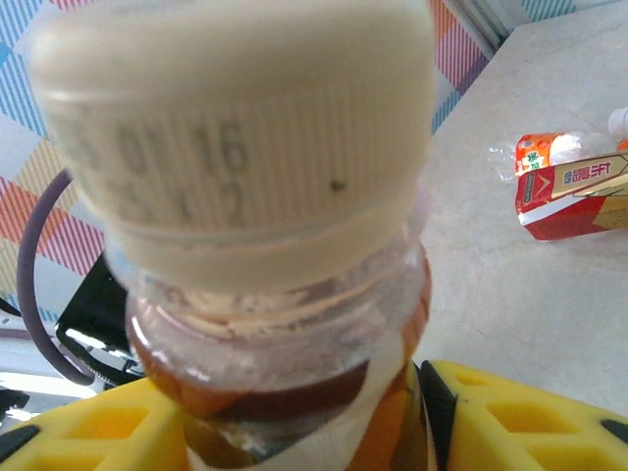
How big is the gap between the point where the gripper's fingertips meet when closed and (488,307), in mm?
387

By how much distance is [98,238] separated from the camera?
64.2 centimetres

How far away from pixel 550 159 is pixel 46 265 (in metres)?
0.742

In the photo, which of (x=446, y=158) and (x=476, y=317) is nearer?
(x=476, y=317)

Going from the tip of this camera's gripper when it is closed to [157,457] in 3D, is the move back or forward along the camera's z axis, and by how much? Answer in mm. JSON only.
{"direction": "back", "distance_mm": 28}

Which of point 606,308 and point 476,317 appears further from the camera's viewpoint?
point 476,317

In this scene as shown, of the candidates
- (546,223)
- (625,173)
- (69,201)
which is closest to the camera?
(625,173)

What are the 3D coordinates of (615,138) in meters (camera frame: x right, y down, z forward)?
(0.305, -0.098, 0.380)

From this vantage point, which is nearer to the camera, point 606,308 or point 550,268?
point 606,308

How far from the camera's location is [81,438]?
6.5 centimetres

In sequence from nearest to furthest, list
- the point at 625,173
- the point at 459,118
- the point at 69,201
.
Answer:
the point at 625,173 < the point at 69,201 < the point at 459,118

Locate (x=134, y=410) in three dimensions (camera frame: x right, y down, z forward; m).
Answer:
(-0.032, 0.031, 0.069)

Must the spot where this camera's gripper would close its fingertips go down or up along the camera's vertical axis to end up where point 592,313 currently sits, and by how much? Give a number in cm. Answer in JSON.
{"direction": "down", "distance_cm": 3.3}

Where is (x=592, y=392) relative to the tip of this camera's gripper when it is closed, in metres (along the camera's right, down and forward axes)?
(0.226, 0.091, 0.215)

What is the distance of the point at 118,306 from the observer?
7.94 inches

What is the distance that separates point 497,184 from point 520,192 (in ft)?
0.429

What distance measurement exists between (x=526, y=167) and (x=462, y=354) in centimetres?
22.0

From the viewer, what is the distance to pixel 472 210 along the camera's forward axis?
1.716 feet

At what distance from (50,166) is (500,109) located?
71.0 cm

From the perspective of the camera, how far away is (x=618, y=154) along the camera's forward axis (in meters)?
0.328

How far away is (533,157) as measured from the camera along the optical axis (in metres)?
0.420

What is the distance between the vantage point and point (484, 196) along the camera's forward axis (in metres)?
0.520

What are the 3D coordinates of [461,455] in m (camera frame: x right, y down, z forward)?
(0.028, 0.041, 0.071)

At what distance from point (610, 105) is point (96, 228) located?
74.0cm

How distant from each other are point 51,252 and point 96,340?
20.92 inches

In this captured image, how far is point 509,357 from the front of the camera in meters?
0.374

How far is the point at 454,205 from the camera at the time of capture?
55.6cm
